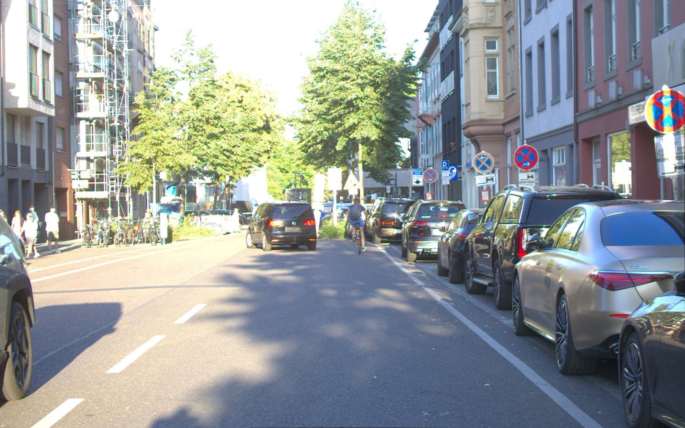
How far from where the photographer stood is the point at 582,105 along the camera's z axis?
33.5m

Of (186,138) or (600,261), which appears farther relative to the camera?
(186,138)

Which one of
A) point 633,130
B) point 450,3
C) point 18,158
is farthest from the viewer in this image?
point 450,3

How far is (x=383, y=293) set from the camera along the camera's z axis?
66.8ft

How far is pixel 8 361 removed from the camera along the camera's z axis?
8.46 meters

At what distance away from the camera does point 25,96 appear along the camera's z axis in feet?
166

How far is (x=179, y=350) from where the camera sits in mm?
12240

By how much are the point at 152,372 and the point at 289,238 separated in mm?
29106

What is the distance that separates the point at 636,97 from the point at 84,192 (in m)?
41.6

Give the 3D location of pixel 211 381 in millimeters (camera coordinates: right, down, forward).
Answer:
(-1066, 1411, 10135)

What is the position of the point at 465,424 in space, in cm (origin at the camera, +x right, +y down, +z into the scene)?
(83, 142, 813)

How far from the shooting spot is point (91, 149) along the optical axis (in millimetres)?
63347

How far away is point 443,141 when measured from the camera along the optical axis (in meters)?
78.4

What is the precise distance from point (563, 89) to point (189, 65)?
33986 mm

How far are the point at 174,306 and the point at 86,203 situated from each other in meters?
48.6

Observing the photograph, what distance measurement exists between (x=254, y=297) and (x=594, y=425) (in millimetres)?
11665

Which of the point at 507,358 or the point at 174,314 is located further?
the point at 174,314

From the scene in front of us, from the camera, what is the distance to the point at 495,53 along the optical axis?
152 ft

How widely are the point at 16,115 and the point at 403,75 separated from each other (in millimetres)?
16971

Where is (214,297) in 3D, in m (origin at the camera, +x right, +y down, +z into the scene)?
(-1.98, 1.39, 19.28)

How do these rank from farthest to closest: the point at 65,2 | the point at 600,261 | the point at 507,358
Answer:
the point at 65,2 > the point at 507,358 > the point at 600,261

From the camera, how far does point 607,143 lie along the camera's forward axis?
3185 centimetres

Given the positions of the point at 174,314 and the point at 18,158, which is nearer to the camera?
the point at 174,314
